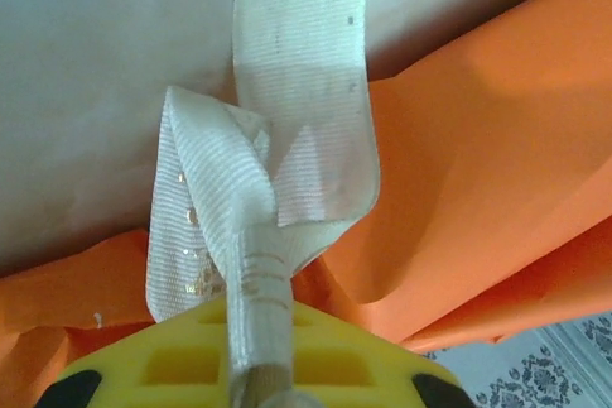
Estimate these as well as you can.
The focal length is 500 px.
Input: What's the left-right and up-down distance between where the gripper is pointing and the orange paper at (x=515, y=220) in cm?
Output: Right 5.2 cm and up 1.4 cm.
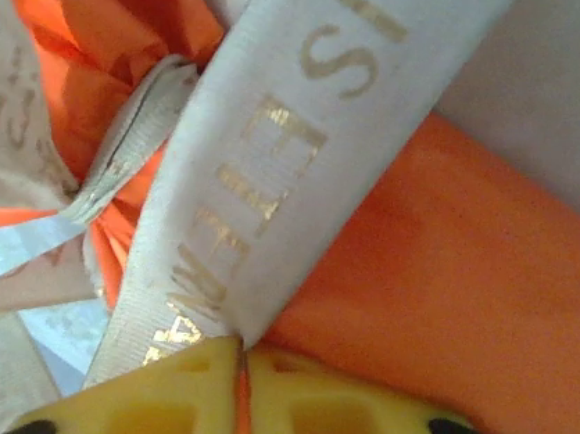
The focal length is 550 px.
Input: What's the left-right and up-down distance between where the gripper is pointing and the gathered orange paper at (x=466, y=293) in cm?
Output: Right 3.0 cm and up 2.4 cm.
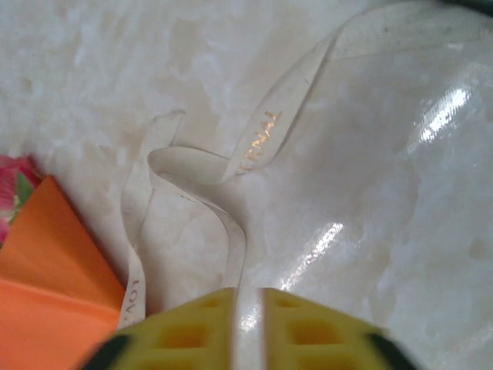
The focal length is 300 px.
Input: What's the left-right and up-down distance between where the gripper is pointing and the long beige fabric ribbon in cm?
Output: Right 8.7 cm and up 8.1 cm.
